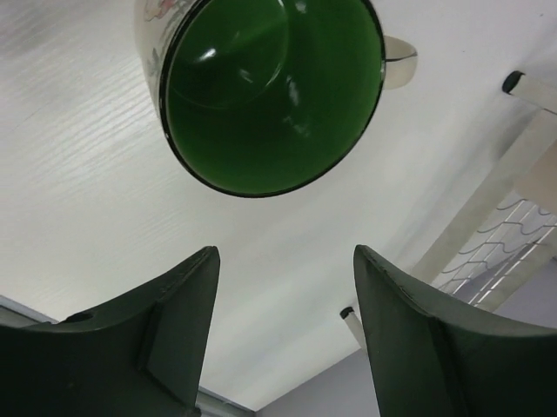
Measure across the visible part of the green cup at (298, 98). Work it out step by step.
Actual size ≈ 10.1 cm
Edge pixels: (151, 98), (379, 98)
Size in pixels = 379 − 151 = 228 px
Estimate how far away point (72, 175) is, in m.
0.237
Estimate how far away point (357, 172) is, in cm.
34.8
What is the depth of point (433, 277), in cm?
40.8
